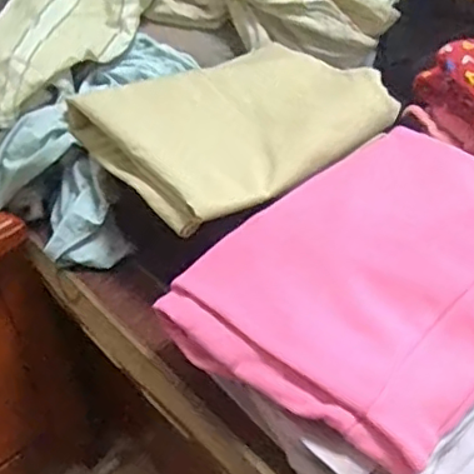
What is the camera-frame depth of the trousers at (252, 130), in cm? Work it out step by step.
Edges: (109, 173), (395, 100)
Physical size across the line of sight ≈ 30.0 cm
Apparent size = √((395 - 109)² + (173 - 100)²) = 295 px
Focal length ≈ 700 px
Depth = focal length · physical size / apparent size = 700 · 30.0 / 295 = 71.2 cm
